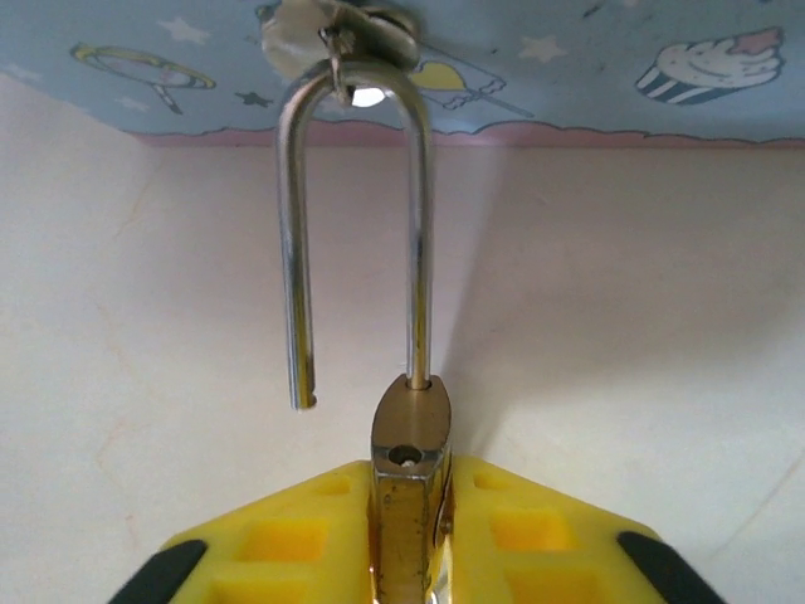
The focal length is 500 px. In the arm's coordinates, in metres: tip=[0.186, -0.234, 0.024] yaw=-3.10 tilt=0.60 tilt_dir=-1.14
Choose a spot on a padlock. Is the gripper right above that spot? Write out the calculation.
Padlock: pixel (409, 434)
Where the gripper would land: (411, 485)
Gap right in the picture ≈ 0.003 m
Gap up in the picture ≈ 0.011 m
Picture right, in the arm's axes = (cos(yaw), sin(yaw)) = (cos(-3.10), sin(-3.10)) = (-0.999, -0.042)
Picture up, in the arm's axes = (-sin(yaw), cos(yaw)) = (0.042, -0.999)
Move = gap right × picture right + gap up × picture up = 0.003 × (-0.999, -0.042) + 0.011 × (0.042, -0.999) = (-0.003, -0.011) m
Goal = tip + move = (0.186, -0.234) + (-0.003, -0.011) = (0.183, -0.245) m
Distance to move = √((-0.003)² + (-0.011)²) = 0.011 m
Lined up (within 0.02 m)? 0.011 < 0.02, so yes
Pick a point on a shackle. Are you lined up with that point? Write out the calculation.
Shackle: pixel (297, 251)
Where the gripper would land: (411, 485)
Gap right in the picture ≈ -0.009 m
Gap up in the picture ≈ 0.039 m
Picture right, in the arm's axes = (cos(yaw), sin(yaw)) = (cos(-3.10), sin(-3.10)) = (-0.999, -0.042)
Picture up, in the arm's axes = (-sin(yaw), cos(yaw)) = (0.042, -0.999)
Move = gap right × picture right + gap up × picture up = -0.009 × (-0.999, -0.042) + 0.039 × (0.042, -0.999) = (0.011, -0.039) m
Goal = tip + move = (0.186, -0.234) + (0.011, -0.039) = (0.197, -0.273) m
Distance to move = √(0.011² + (-0.039)²) = 0.041 m
Lined up (within 0.02 m)? 0.041 ≥ 0.02, so no
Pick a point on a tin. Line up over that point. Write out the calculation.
Tin: pixel (566, 57)
Where the gripper would land: (411, 485)
Gap right in the picture ≈ 0.030 m
Gap up in the picture ≈ 0.066 m
Picture right, in the arm's axes = (cos(yaw), sin(yaw)) = (cos(-3.10), sin(-3.10)) = (-0.999, -0.042)
Picture up, in the arm's axes = (-sin(yaw), cos(yaw)) = (0.042, -0.999)
Move = gap right × picture right + gap up × picture up = 0.030 × (-0.999, -0.042) + 0.066 × (0.042, -0.999) = (-0.027, -0.067) m
Goal = tip + move = (0.186, -0.234) + (-0.027, -0.067) = (0.159, -0.301) m
Distance to move = √((-0.027)² + (-0.067)²) = 0.072 m
Lined up already (within 0.02 m)? 0.072 ≥ 0.02, so no
